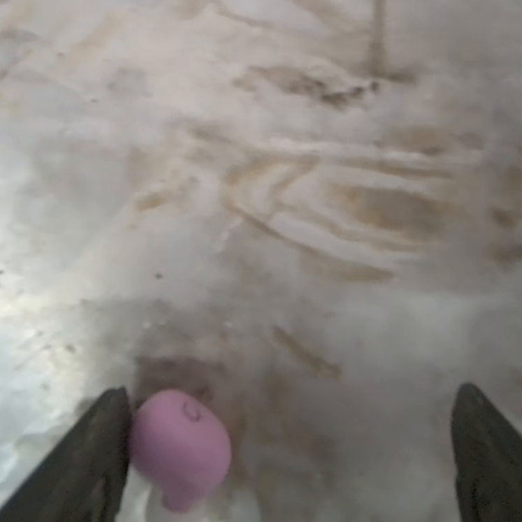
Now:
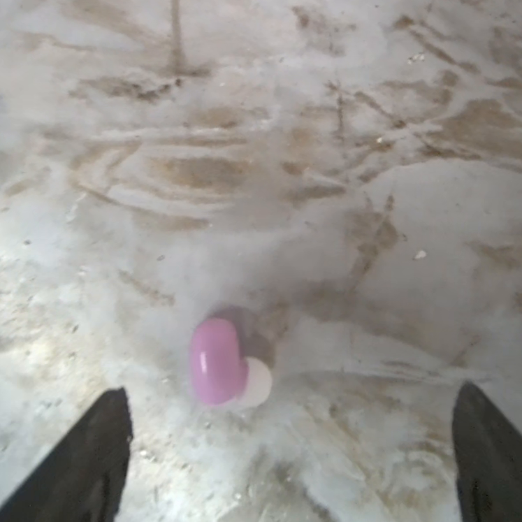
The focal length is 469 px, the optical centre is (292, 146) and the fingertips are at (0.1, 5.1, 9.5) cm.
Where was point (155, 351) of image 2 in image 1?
[309, 436]
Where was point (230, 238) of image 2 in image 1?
[419, 299]
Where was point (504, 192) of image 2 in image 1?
out of view
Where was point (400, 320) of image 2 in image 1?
out of view
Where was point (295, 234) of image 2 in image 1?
[498, 303]
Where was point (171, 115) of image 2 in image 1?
[361, 129]
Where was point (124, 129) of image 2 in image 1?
[299, 139]
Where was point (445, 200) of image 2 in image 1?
out of view
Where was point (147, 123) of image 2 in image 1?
[329, 135]
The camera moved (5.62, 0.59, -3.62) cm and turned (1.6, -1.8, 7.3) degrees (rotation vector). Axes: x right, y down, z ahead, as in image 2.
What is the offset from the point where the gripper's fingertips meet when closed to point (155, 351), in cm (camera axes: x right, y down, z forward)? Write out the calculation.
In image 1: (309, 436)
Lens distortion: small
With the camera's turn undone = (309, 436) rotated by (-1.6, 1.8, -7.3) degrees = (363, 450)
Shift in x = 363 − 155 = 208 px
Pixels from centre = 363 − 292 = 71 px
Depth = (focal length × move right − pixels from centre × move ahead) / shift = (469 × 5.62 − 71 × (-3.62)) / 208 = (2635.78 − (-257.02)) / 208 = 2892.8 / 208 = 13.9 cm
Right of the camera ≈ -4.1 cm
Down from the camera ≈ 5.7 cm
From the fingertips = (right, down, depth) − fingertips = (-4.1, 5.7, 13.9) − (0.1, 5.1, 9.5) = (-4.2, 0.6, 4.4) cm
Would the fingertips close on that exact spot? no
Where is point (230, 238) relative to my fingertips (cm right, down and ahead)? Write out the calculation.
In image 1: (419, 299)
Lens distortion: small
With the camera's turn undone = (419, 299) rotated by (-1.6, 1.8, -7.3) degrees = (456, 296)
Shift in x = 456 − 230 = 226 px
Pixels from centre = 456 − 292 = 164 px
Depth = (focal length × move right − pixels from centre × move ahead) / shift = (469 × 5.62 − 164 × (-3.62)) / 226 = (2635.78 − (-593.68)) / 226 = 3229.46 / 226 = 14.3 cm
Right of the camera ≈ -1.9 cm
Down from the camera ≈ 2.6 cm
From the fingertips = (right, down, depth) − fingertips = (-1.9, 2.6, 14.3) − (0.1, 5.1, 9.5) = (-2.0, -2.5, 4.8) cm
Would the fingertips close on that exact spot? no
